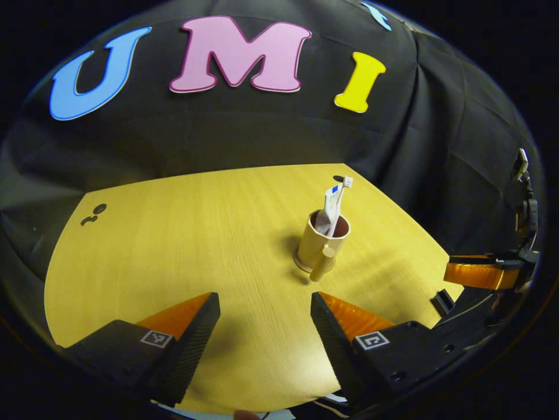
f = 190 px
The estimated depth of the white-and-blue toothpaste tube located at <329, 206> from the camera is 29.1 cm.
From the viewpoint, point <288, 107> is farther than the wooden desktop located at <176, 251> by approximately 17.0 cm.
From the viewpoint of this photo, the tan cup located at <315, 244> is 30.4 cm away.
